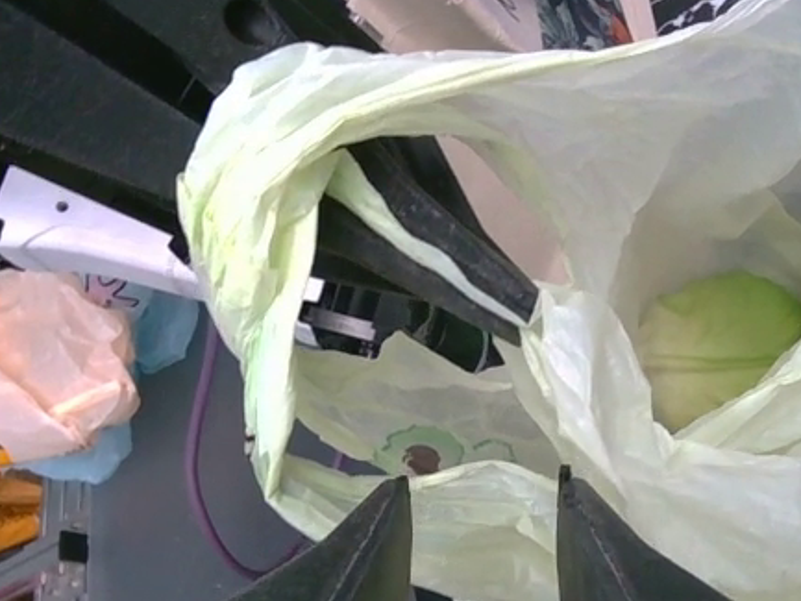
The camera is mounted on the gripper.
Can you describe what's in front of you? A thin, whitish-green plastic bag fills much of the view, with a round, pale green vegetable inside it on the right. Black robotic parts show through the bag's handle, with dark fingers holding the plastic. On the left there are a white bracket, crumpled peach and blue plastic bags, and a purple cable on a grey surface.
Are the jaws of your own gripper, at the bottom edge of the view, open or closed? They're open.
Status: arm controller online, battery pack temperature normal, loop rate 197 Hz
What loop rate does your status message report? 197 Hz
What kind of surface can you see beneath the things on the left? It is a plain, dark grey surface with a purple cable lying across it.
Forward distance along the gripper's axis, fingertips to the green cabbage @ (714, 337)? roughly 19.4 centimeters
